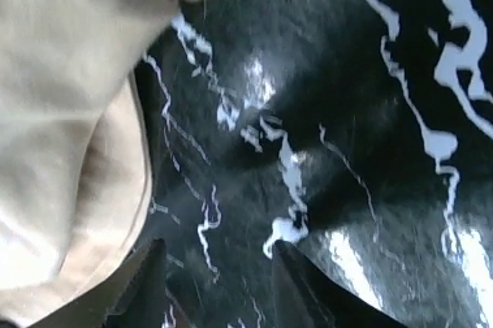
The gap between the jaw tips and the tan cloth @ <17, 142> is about 6.3 centimetres.
